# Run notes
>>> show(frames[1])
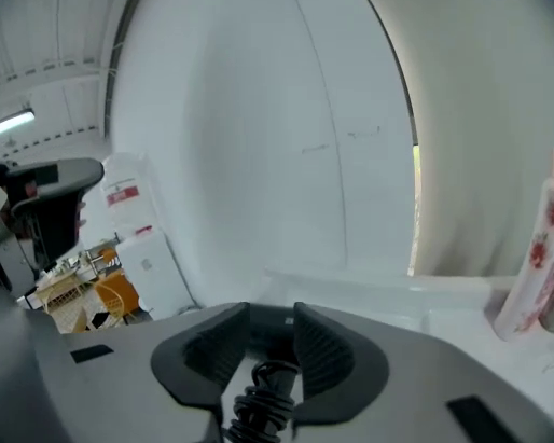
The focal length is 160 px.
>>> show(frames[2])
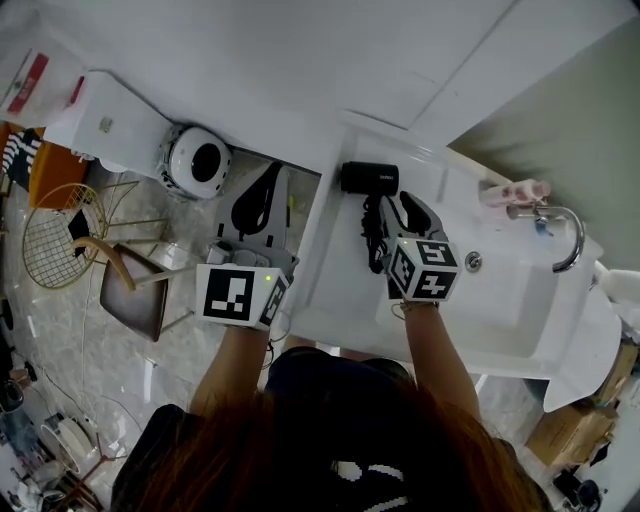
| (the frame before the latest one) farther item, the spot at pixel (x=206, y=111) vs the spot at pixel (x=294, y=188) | The spot at pixel (x=206, y=111) |
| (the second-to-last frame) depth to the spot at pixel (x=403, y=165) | 17.2 centimeters |
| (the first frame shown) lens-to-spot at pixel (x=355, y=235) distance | 24.6 centimeters |
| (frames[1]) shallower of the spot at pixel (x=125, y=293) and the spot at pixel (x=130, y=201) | The spot at pixel (x=130, y=201) |
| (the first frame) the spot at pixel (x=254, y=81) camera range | 23.4 centimeters |
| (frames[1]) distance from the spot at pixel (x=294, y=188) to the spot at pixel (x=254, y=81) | 20.8 centimeters |
